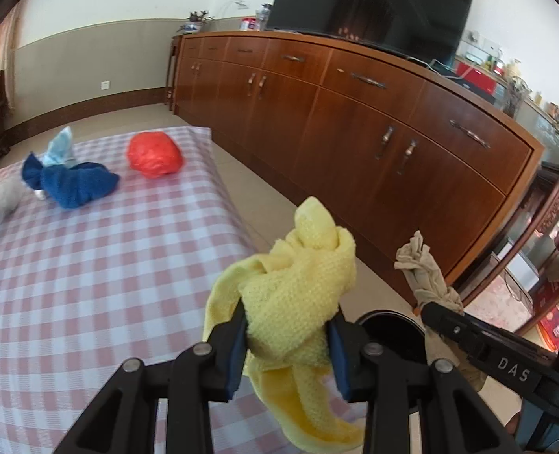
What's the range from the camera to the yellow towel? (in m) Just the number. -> 0.096
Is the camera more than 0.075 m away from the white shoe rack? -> not in this picture
